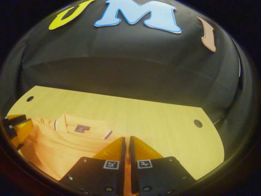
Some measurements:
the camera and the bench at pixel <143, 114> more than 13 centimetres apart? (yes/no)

Yes.

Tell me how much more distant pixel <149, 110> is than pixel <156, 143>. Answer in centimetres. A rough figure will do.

About 12 centimetres.

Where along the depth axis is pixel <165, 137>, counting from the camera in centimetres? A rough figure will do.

About 21 centimetres.

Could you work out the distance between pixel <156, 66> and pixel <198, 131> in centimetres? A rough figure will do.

About 33 centimetres.

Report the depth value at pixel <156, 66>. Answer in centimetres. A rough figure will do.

About 30 centimetres.

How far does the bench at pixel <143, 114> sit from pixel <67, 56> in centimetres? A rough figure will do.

About 41 centimetres.

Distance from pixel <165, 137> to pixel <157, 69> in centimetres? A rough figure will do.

About 27 centimetres.

